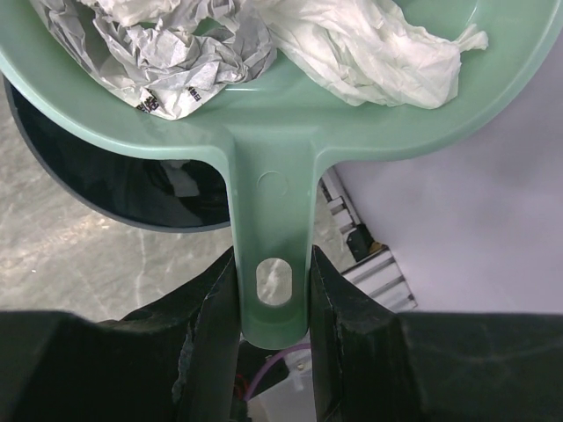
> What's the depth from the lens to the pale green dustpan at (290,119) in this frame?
113 mm.
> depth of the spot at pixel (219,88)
114 mm.
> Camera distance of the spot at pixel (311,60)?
110 mm.
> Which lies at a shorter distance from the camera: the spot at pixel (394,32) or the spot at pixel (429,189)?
The spot at pixel (394,32).
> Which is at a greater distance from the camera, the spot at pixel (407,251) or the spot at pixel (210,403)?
The spot at pixel (407,251).
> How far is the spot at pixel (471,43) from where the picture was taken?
105 mm.
